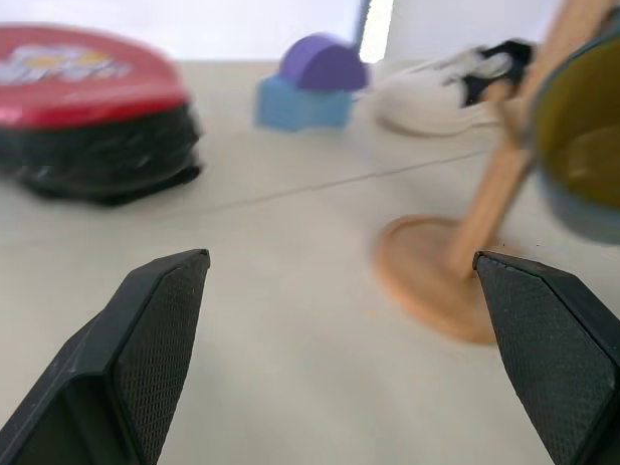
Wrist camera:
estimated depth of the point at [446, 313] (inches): 9.6
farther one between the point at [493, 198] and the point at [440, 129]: point at [440, 129]
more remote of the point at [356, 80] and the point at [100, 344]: point at [356, 80]
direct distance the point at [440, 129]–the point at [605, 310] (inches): 18.2
